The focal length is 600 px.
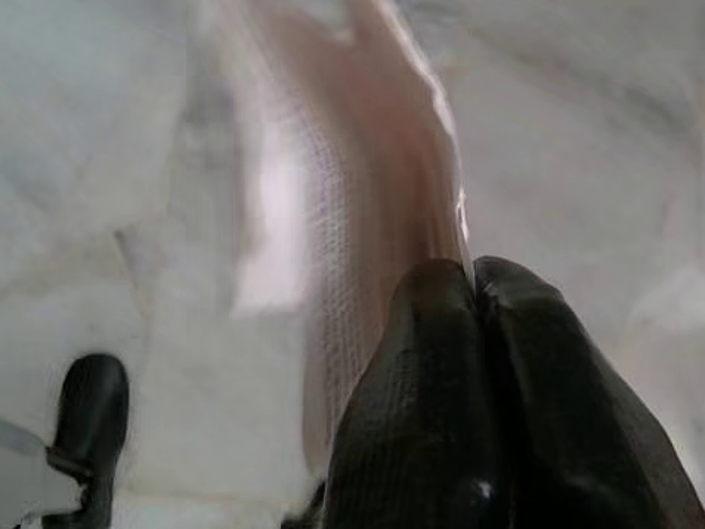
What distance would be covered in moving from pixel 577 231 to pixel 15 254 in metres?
0.614

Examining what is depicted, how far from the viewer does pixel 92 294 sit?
0.648 metres

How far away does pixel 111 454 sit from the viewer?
1.975ft

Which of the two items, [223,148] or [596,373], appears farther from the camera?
[223,148]

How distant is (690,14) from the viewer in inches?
31.03

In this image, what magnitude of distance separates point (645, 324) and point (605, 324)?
0.046 m

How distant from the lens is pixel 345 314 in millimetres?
124

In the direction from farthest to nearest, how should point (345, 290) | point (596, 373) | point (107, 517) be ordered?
1. point (107, 517)
2. point (345, 290)
3. point (596, 373)

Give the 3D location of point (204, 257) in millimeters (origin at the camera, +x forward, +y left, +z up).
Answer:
(652, 158, 8)

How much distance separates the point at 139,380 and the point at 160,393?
0.085 feet

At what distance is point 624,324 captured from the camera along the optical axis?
654mm

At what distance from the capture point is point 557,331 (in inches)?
2.65

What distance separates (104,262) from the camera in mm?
652

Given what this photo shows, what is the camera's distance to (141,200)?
0.660 meters

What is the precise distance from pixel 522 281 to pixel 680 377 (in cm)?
67.7

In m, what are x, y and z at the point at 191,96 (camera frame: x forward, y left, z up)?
(0.673, 0.181, 0.189)

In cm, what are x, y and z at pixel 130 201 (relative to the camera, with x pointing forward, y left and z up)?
(65.9, 24.1, 6.9)

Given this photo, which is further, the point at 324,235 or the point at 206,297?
the point at 206,297

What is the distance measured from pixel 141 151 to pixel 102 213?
7.9cm

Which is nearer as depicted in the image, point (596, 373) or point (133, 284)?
point (596, 373)

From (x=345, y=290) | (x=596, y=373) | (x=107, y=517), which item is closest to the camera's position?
(x=596, y=373)

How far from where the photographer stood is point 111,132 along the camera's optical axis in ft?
2.197

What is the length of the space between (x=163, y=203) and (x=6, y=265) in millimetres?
176
